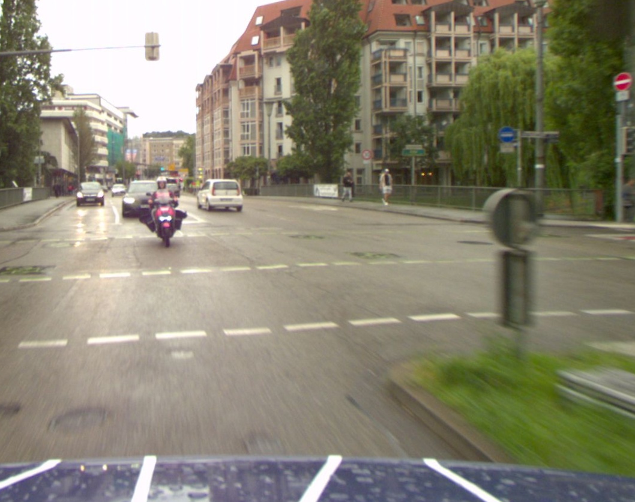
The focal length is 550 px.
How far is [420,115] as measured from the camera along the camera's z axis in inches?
2290

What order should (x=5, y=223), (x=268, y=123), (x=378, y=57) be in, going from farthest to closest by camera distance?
1. (x=268, y=123)
2. (x=378, y=57)
3. (x=5, y=223)

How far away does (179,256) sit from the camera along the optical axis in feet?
39.4

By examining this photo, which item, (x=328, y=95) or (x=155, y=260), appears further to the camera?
(x=328, y=95)

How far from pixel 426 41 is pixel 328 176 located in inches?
865

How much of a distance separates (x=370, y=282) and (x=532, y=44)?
68.7 metres

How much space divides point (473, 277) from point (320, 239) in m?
5.83

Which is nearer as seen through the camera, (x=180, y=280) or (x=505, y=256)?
(x=505, y=256)

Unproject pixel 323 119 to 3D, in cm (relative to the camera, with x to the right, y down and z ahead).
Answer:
(9, -1220, 5213)

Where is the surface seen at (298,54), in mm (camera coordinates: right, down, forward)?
(-1967, -18400, 51530)

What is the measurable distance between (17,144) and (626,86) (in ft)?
138

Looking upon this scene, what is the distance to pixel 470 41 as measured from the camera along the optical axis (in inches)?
2641

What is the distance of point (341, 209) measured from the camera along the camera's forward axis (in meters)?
29.5

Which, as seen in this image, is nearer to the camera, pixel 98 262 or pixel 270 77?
pixel 98 262

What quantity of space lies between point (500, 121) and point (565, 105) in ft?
107

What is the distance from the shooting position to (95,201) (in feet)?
99.1

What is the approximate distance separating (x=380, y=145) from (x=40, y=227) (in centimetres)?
5197

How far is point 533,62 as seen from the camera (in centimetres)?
5534

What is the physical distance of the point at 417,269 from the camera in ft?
37.2

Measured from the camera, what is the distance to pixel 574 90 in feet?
79.3

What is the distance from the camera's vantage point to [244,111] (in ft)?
222

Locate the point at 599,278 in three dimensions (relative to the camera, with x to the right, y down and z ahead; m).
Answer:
(4.46, 0.36, 11.27)

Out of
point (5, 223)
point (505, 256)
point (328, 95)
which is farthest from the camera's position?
point (328, 95)
